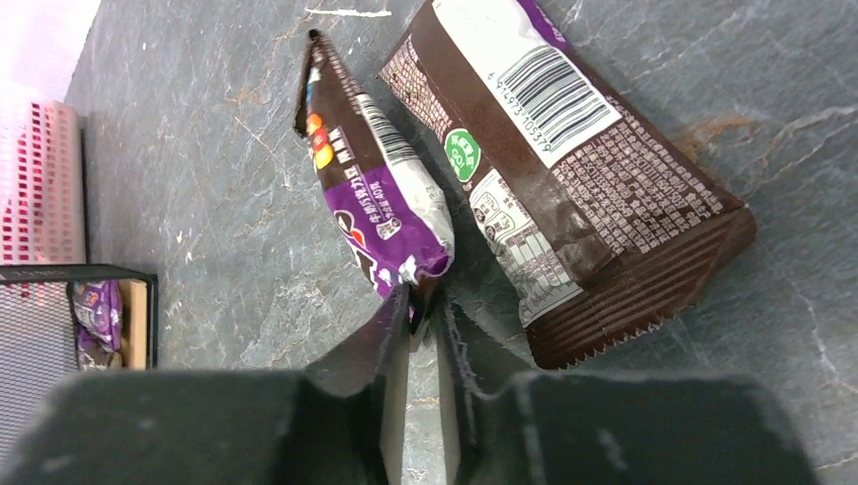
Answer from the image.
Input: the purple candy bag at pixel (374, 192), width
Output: roughly 3.6 centimetres
